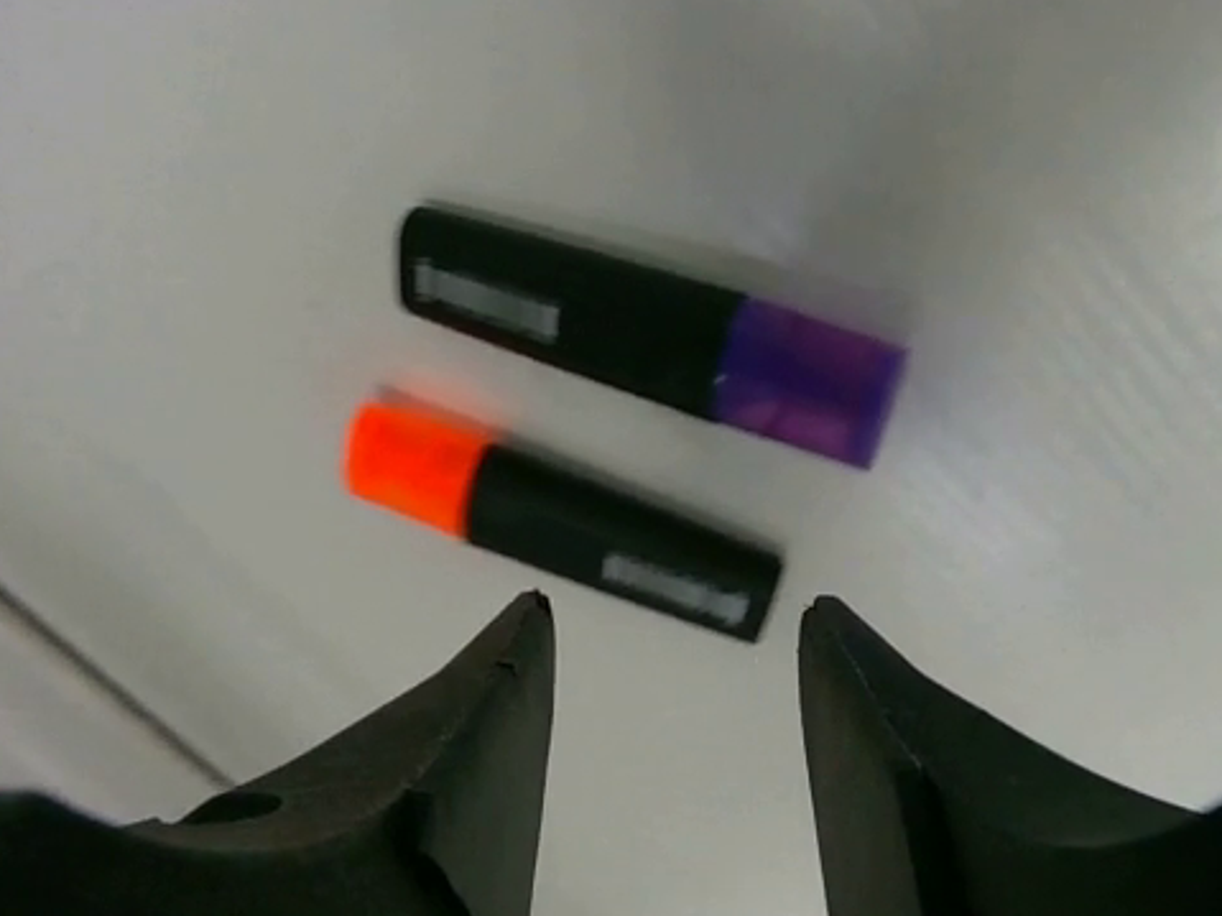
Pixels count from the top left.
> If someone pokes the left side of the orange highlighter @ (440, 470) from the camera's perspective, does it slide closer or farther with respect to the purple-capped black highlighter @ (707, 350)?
closer
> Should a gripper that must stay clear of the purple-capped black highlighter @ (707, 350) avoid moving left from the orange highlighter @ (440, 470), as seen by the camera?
no
